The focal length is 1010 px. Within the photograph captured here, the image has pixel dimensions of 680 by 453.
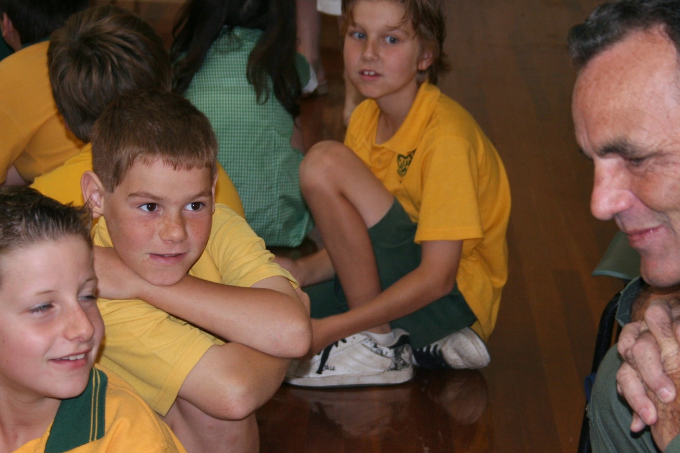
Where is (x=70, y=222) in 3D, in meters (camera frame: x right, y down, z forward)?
(-0.38, -0.01, 1.46)

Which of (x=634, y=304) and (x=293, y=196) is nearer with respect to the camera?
(x=634, y=304)

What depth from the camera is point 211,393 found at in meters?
1.70

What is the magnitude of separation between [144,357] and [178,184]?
0.98 ft

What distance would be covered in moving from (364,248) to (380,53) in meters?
0.52

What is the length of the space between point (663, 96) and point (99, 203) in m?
1.02

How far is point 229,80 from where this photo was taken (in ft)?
10.1

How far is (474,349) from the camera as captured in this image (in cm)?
254

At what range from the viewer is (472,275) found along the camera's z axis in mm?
2556

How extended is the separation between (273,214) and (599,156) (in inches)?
77.1

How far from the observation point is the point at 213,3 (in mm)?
3135

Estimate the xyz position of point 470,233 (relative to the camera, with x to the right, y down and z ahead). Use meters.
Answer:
(0.31, 0.02, 2.37)

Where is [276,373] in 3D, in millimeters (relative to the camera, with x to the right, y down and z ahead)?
(-112, 260, 1783)

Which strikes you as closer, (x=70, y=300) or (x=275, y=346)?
(x=70, y=300)

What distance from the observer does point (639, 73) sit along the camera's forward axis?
123cm

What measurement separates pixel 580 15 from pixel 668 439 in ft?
16.6

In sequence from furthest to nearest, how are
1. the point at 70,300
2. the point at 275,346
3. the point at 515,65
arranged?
1. the point at 515,65
2. the point at 275,346
3. the point at 70,300

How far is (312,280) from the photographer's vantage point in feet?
9.21

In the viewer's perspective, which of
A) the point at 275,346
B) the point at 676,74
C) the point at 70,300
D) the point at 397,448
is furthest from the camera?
the point at 397,448

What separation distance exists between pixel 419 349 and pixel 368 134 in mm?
608

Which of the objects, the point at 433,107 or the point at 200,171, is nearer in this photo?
the point at 200,171

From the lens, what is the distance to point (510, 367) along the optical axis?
2.61m

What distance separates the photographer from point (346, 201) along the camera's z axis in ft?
8.23
